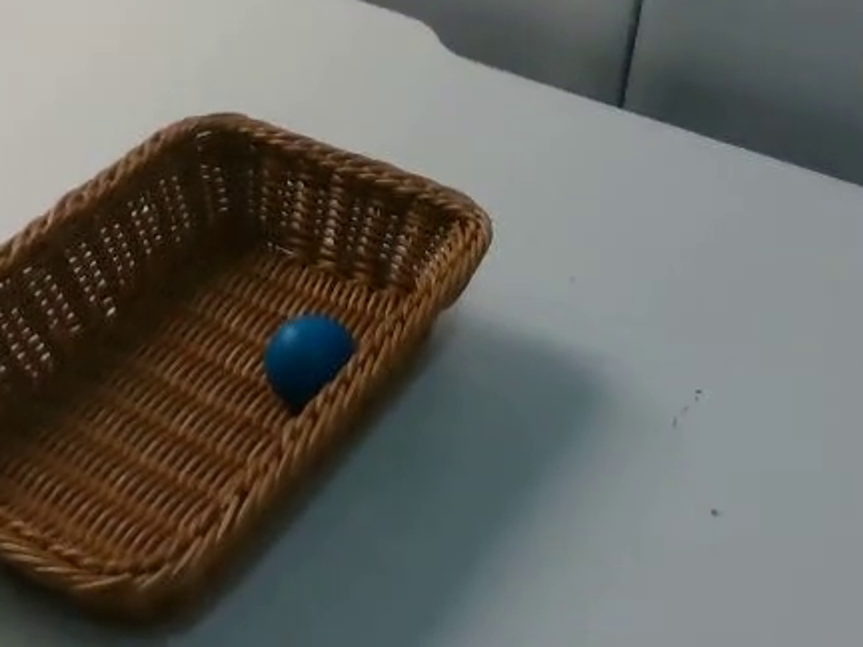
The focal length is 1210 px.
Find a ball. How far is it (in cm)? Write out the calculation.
Location: (310, 358)
Edge pixels: (272, 388), (338, 322)
Size in pixels = √((338 − 272)² + (388 − 322)²) = 93 px
Actual size ≈ 4.3 cm
Depth = focal length × actual size ÷ size in pixels = 1210 × 4.3 ÷ 93 = 55.9 cm
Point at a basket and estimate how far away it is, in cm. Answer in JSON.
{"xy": [154, 358], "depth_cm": 60.0}
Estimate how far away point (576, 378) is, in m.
0.61
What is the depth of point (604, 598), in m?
0.51
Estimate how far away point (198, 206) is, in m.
0.66
